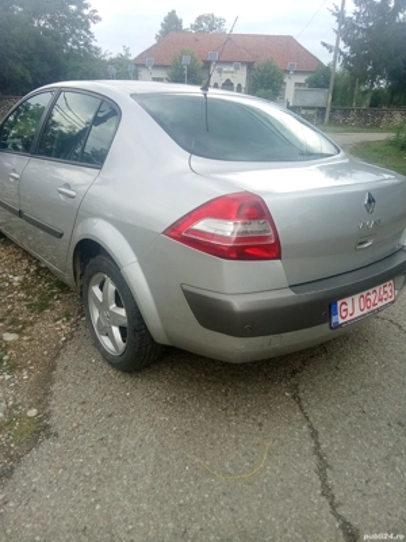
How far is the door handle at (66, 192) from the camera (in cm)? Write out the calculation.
Edge pixels: (57, 188), (76, 195)
True span ≈ 10.7 cm
Span in pixels = √((76 − 57)² + (195 − 188)²) = 20 px
Focal length ≈ 440 px
Depth = focal length × true span / span in pixels = 440 × 10.7 / 20 = 235.4 cm
